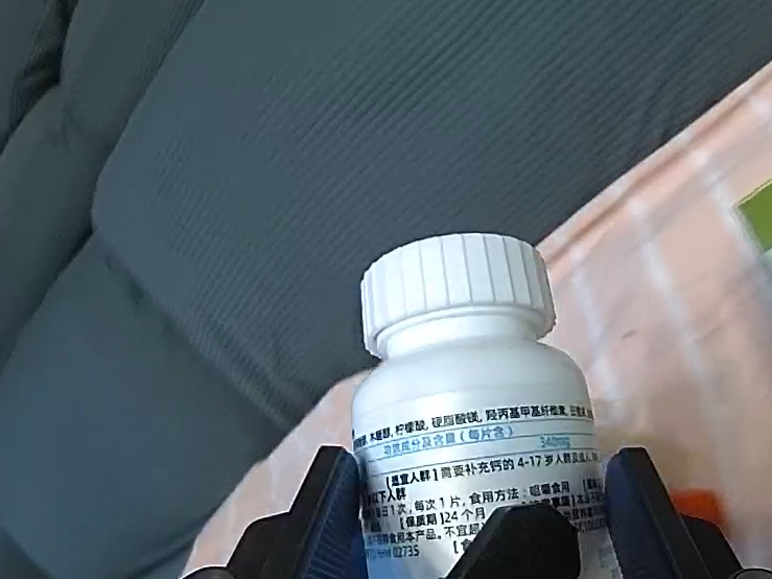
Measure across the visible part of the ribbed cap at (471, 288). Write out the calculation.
Real size ≈ 3.8 cm
Edge pixels: (362, 303), (548, 278)
Size in the image = √((548 - 362)² + (303 - 278)²) = 188 px
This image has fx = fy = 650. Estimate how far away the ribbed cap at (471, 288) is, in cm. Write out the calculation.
Depth = focal length × real size / size in the image = 650 × 3.8 / 188 = 13.1 cm
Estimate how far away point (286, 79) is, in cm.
42.2
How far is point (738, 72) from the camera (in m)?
0.376
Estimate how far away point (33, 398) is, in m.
0.682
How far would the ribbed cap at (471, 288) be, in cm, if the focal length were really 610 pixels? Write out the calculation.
Depth = focal length × real size / size in the image = 610 × 3.8 / 188 = 12.3 cm
